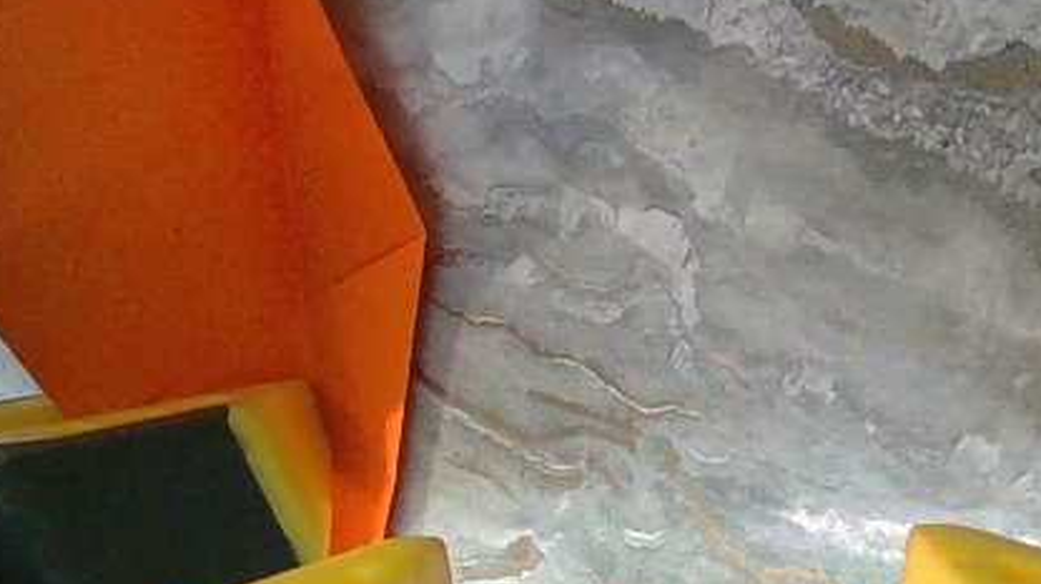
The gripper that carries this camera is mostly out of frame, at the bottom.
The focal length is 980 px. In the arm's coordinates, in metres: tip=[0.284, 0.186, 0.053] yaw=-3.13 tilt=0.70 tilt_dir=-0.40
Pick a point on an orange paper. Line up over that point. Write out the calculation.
Orange paper: at (121, 126)
Where the gripper would land: (866, 442)
Error right in the picture ≈ -0.133 m
Error up in the picture ≈ 0.038 m
Picture right, in the arm's axes = (cos(yaw), sin(yaw)) = (cos(-3.13), sin(-3.13)) = (-1.000, -0.012)
Picture up, in the arm's axes = (-sin(yaw), cos(yaw)) = (0.012, -1.000)
Move = error right × picture right + error up × picture up = -0.133 × (-1.000, -0.012) + 0.038 × (0.012, -1.000) = (0.133, -0.036) m
Goal = tip + move = (0.284, 0.186) + (0.133, -0.036) = (0.417, 0.150) m
Distance to move = √(0.133² + (-0.036)²) = 0.138 m
Lined up before moving (within 0.02 m)? 0.138 ≥ 0.02, so no
